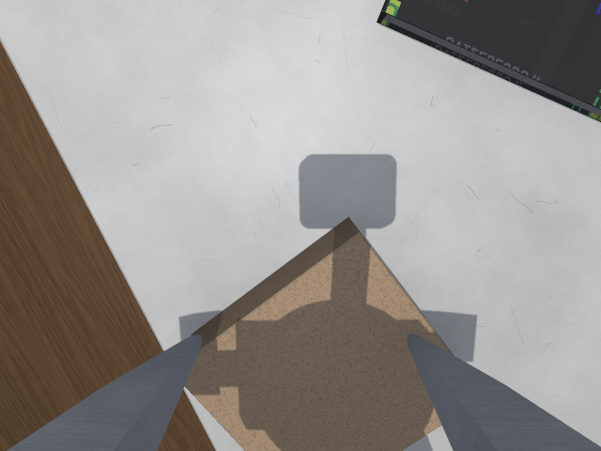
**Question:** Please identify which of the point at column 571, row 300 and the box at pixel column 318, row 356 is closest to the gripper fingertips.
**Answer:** I'd say the box at pixel column 318, row 356.

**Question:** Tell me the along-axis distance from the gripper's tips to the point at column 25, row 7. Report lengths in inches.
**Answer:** Close to 1.4 inches.

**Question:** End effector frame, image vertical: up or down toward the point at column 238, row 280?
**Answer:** Move the hand up.

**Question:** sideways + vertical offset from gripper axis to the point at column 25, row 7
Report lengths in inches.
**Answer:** Translate 5.1 inches left and 5.7 inches up.

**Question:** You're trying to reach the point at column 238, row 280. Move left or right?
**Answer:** Easy: left.

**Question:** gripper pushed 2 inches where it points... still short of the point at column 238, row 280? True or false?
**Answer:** false

